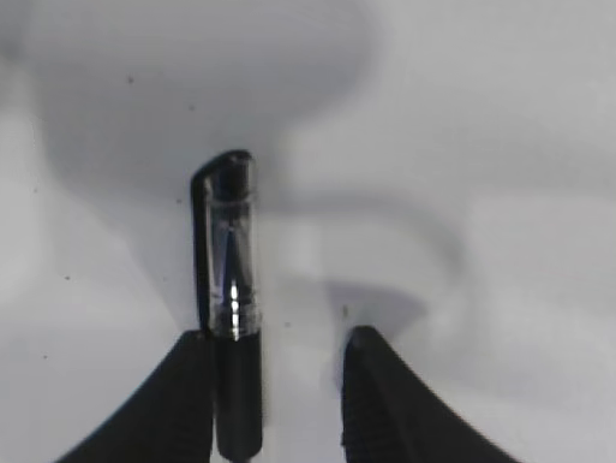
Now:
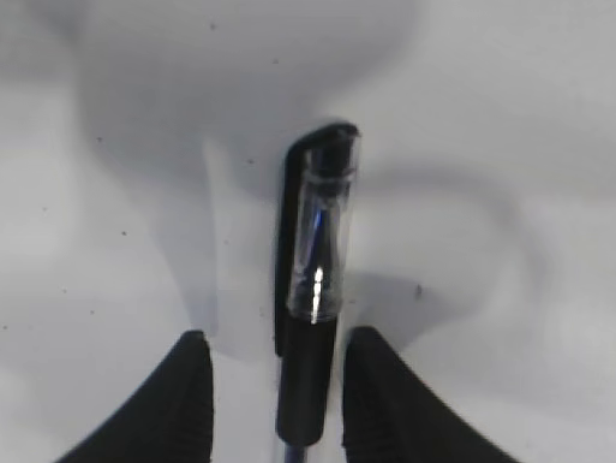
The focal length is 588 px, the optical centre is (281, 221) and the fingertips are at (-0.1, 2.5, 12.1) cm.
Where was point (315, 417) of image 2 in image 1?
[250, 431]
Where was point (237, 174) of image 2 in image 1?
[163, 203]
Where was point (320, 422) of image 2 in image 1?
[257, 435]
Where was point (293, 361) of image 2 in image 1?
[222, 378]
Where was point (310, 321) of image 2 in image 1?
[233, 338]
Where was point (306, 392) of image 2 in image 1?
[239, 407]
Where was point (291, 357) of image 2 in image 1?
[219, 375]
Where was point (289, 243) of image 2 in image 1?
[204, 265]
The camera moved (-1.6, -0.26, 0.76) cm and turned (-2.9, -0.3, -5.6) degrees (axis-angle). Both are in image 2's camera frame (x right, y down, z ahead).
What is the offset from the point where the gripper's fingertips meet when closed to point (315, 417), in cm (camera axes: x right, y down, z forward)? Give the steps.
In image 1: (250, 431)
Lens distortion: small
Corrected for the turn = (250, 431) rotated by (2.9, 0.3, 5.6) degrees = (235, 394)
Disparity in x = 235 − 315 = -80 px
Pixels from centre = 235 − 281 = -46 px
Depth = (focal length × move right − pixels from centre × move ahead) ÷ disparity = (588 × (-1.6) − (-46) × 0.76) ÷ (-80) = (-940.8 − (-34.96)) ÷ (-80) = -905.84 ÷ (-80) = 11.3 cm
Right of the camera = (x − centre x) × depth ÷ focal length = (315 − 281) × 11.3 ÷ 588 = 0.7 cm
Down from the camera = (y − centre y) × depth ÷ focal length = (417 − 221) × 11.3 ÷ 588 = 3.8 cm
Offset = (right, down, depth) − fingertips = (0.7, 3.8, 11.3) − (-0.1, 2.5, 12.1) = (0.8, 1.3, -0.8) cm
Would closing now pinch that exact spot? yes
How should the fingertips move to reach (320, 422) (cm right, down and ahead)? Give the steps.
In image 1: (257, 435)
Lens distortion: small
Corrected for the turn = (257, 435) rotated by (2.9, 0.3, 5.6) degrees = (241, 399)
Disparity in x = 241 − 320 = -79 px
Pixels from centre = 241 − 281 = -40 px
Depth = (focal length × move right − pixels from centre × move ahead) ÷ disparity = (588 × (-1.6) − (-40) × 0.76) ÷ (-79) = (-940.8 − (-30.4)) ÷ (-79) = -910.4 ÷ (-79) = 11.5 cm
Right of the camera = (x − centre x) × depth ÷ focal length = (320 − 281) × 11.5 ÷ 588 = 0.8 cm
Down from the camera = (y − centre y) × depth ÷ focal length = (422 − 221) × 11.5 ÷ 588 = 3.9 cm
Offset = (right, down, depth) − fingertips = (0.8, 3.9, 11.5) − (-0.1, 2.5, 12.1) = (0.9, 1.4, -0.6) cm
Would closing now pinch that exact spot? yes
